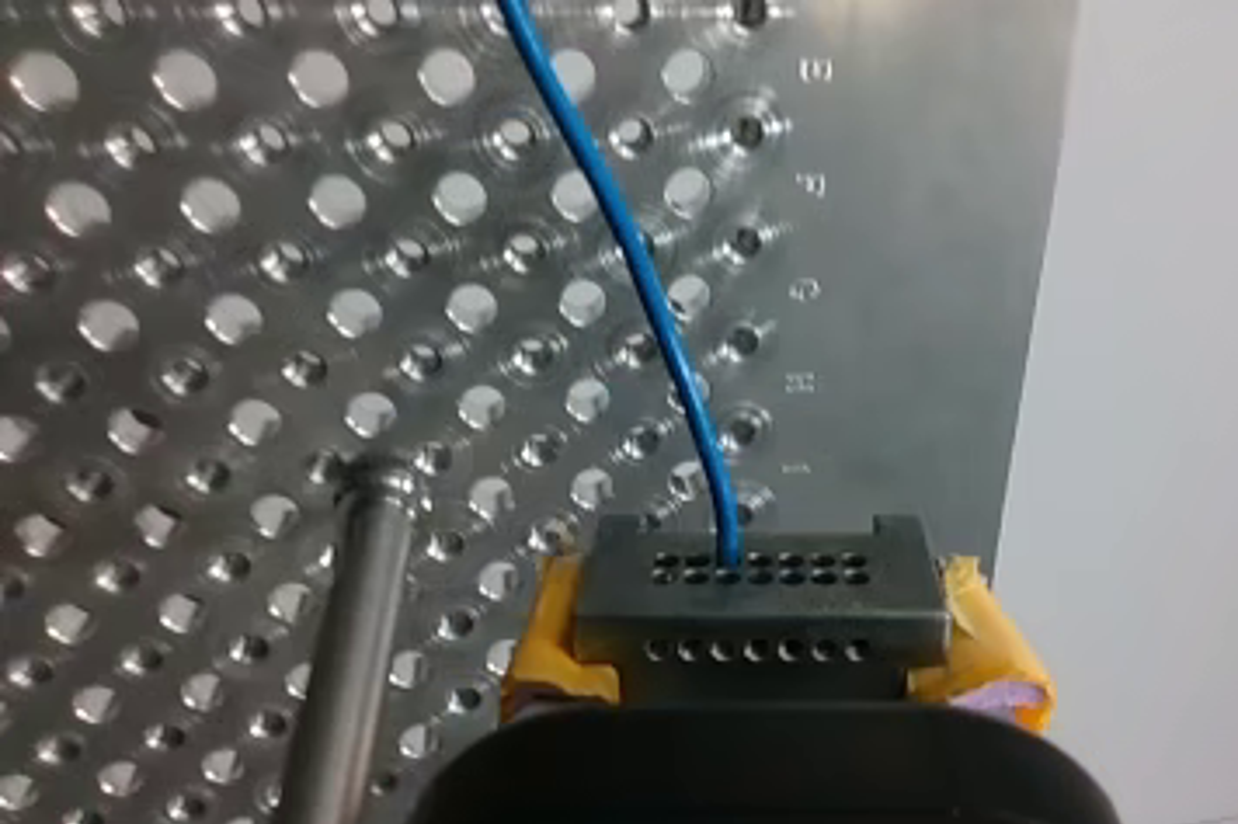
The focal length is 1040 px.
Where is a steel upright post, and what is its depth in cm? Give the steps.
Position in the image: (356, 627)
Endpoints: (319, 644), (387, 658)
Span in pixels = sqrt((387 - 319)^2 + (658 - 644)^2) = 69 px
Actual span ≈ 1.0 cm
Depth = focal length * actual span / span in pixels = 1040 * 1.0 / 69 = 15.1 cm
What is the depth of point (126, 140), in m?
0.17
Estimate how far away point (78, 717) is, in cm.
21.1
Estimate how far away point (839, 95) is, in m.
0.19
